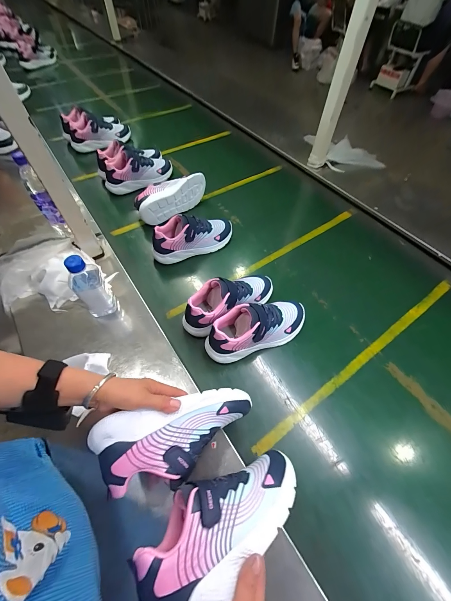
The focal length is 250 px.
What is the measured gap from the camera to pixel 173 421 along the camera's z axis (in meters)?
0.355

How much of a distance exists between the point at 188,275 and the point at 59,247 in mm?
332

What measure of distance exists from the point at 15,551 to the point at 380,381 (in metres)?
0.603

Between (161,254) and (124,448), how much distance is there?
0.474 metres

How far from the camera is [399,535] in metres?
0.399

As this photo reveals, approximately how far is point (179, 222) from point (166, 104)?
978mm

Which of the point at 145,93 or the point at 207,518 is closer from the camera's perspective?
the point at 207,518

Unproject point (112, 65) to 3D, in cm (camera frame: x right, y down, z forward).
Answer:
(-59.6, -123.9, 133.0)

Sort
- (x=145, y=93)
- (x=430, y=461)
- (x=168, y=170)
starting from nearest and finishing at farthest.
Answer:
(x=430, y=461)
(x=168, y=170)
(x=145, y=93)

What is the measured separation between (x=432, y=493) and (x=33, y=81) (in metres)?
2.205

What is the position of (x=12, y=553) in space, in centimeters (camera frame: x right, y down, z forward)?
(-17.1, 20.3, 20.2)

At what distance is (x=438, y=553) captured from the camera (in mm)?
392

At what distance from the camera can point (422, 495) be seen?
427mm

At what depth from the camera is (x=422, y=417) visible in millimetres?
500

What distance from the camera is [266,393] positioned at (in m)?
0.525

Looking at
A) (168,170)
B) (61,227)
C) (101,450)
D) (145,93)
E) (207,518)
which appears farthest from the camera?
(145,93)

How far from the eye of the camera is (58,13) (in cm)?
167.4

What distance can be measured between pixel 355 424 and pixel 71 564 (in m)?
0.479

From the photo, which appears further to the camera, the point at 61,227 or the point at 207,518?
the point at 61,227

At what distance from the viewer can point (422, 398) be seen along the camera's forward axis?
0.524m

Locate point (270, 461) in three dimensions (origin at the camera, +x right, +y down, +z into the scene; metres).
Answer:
(0.067, 0.240, 0.376)

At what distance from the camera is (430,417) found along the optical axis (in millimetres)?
501

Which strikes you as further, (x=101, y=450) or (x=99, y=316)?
(x=99, y=316)
